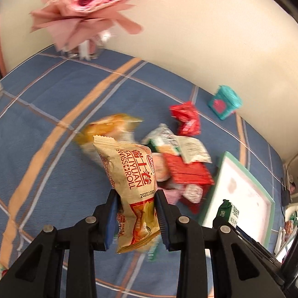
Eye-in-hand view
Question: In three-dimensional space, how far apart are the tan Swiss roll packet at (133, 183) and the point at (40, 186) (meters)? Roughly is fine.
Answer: 0.19 m

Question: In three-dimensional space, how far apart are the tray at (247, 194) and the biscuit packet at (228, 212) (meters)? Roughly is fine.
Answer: 0.21 m

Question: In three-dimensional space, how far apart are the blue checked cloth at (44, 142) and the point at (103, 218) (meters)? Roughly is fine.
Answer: 0.23 m

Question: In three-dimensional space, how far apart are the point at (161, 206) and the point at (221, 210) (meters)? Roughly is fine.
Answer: 0.15 m

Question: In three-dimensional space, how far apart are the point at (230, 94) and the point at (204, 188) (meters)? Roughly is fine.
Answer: 0.30 m

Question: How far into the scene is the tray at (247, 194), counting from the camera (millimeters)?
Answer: 307 mm

